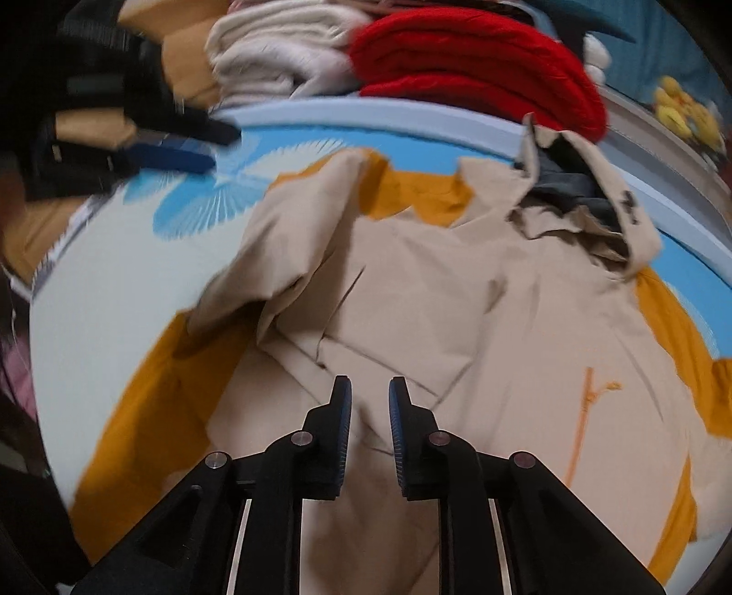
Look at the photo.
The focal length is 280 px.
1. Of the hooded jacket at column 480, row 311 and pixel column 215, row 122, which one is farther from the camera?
The hooded jacket at column 480, row 311
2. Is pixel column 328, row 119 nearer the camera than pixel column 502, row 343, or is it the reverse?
Pixel column 502, row 343
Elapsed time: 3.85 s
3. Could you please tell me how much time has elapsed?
3.85 s
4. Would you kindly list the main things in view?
Gripper, jacket, folded red and white textiles, soft toys, patterned surface.
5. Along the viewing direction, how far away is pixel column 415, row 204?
Roughly 28.4 cm
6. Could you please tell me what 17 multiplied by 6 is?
17 multiplied by 6 is 102.
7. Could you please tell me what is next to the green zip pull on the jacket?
The zip pull is orange, not green.
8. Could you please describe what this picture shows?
A black gripper is held over a beige and mustard-coloured jacket spread on a pale surface, with folded textiles and soft toys behind it.
